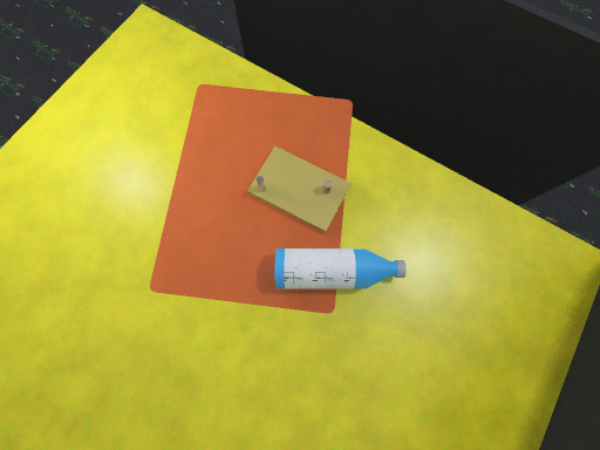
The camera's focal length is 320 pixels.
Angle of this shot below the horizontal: 75°
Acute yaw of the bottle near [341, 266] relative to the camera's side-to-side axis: 0°
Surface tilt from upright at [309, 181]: 90°
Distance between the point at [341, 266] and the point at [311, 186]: 17 centimetres
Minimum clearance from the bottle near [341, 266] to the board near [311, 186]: 4 centimetres
